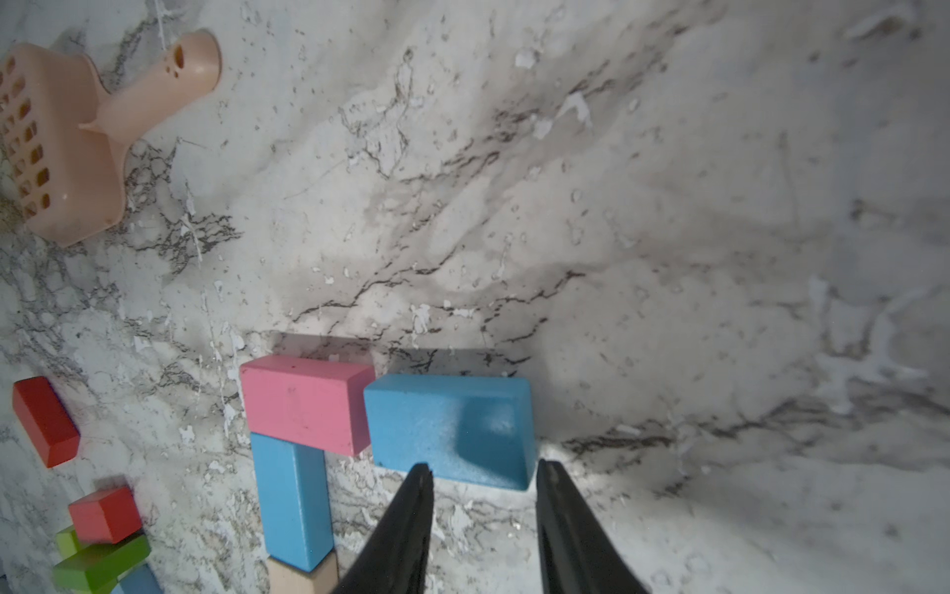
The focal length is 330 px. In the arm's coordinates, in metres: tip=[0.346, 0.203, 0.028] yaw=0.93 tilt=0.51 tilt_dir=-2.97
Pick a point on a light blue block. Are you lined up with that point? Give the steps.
Light blue block: pixel (447, 427)
Spot straight below the gripper: (486, 472)
Error right in the picture ≈ -0.013 m
Error up in the picture ≈ 0.011 m
Picture right, in the arm's axes = (cos(yaw), sin(yaw)) = (cos(0.93), sin(0.93)) = (0.598, 0.802)
Picture up, in the arm's axes = (-sin(yaw), cos(yaw)) = (-0.802, 0.598)
Move = error right × picture right + error up × picture up = -0.013 × (0.598, 0.802) + 0.011 × (-0.802, 0.598) = (-0.017, -0.004) m
New position = tip + move = (0.346, 0.203) + (-0.017, -0.004) = (0.329, 0.199) m
Distance to move = √((-0.017)² + (-0.004)²) = 0.017 m
Lined up (within 0.02 m)? 0.017 < 0.02, so yes
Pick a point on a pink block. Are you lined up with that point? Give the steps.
Pink block: pixel (306, 403)
Spot straight below the gripper: (486, 472)
Error right in the picture ≈ -0.075 m
Error up in the picture ≈ 0.007 m
Picture right, in the arm's axes = (cos(yaw), sin(yaw)) = (cos(0.93), sin(0.93)) = (0.598, 0.802)
Picture up, in the arm's axes = (-sin(yaw), cos(yaw)) = (-0.802, 0.598)
Move = error right × picture right + error up × picture up = -0.075 × (0.598, 0.802) + 0.007 × (-0.802, 0.598) = (-0.050, -0.056) m
New position = tip + move = (0.346, 0.203) + (-0.050, -0.056) = (0.296, 0.147) m
Distance to move = √((-0.050)² + (-0.056)²) = 0.075 m
Lined up (within 0.02 m)? 0.075 ≥ 0.02, so no
